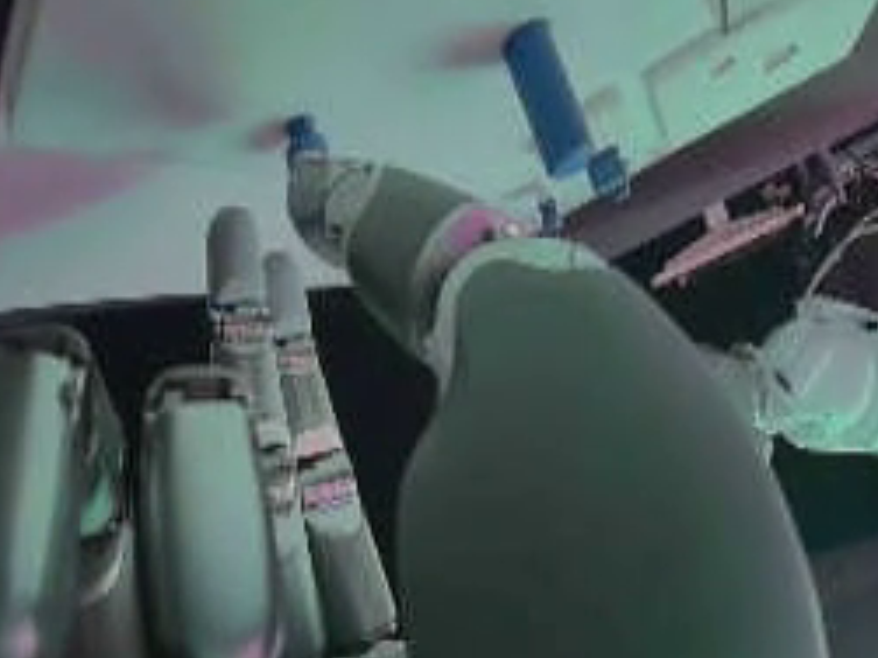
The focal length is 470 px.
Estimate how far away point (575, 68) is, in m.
0.168
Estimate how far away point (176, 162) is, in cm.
13.0
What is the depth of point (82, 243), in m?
0.142
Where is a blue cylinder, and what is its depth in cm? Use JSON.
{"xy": [557, 124], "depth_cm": 11.9}
